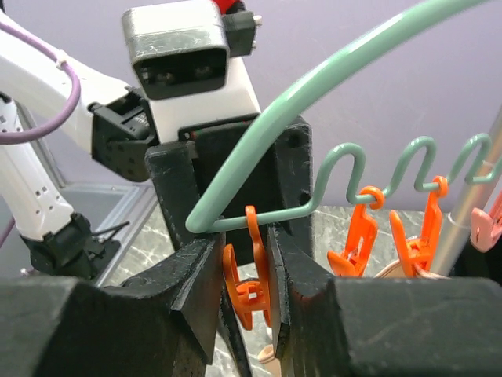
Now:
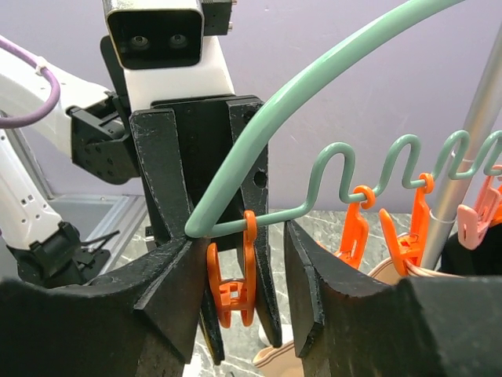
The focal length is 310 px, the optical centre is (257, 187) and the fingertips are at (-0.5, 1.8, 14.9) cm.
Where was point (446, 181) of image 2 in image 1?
[468, 185]
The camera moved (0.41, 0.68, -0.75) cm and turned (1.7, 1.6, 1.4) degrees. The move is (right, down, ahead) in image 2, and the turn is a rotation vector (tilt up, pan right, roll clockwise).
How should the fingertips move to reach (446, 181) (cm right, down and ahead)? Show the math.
Same point in image 1: (468, 185)
Lens distortion: small
Without the rotation = (468, 185) rotated by (-1.7, -1.6, -1.4) degrees = (456, 189)
Shift in x = 456 - 446 = 10 px
Pixels from centre = 456 - 257 = 199 px
Depth = (focal length × move right - pixels from centre × move ahead) / shift = (310 × 0.41 - 199 × (-0.75)) / 10 = (127.1 - (-149.25)) / 10 = 276.35 / 10 = 27.6 cm
Right of the camera ≈ 17.1 cm
Down from the camera ≈ -0.5 cm
Offset = (right, down, depth) - fingertips = (17.1, -0.5, 27.6) - (-0.5, 1.8, 14.9) = (17.6, -2.3, 12.7) cm
Between the fingers? no
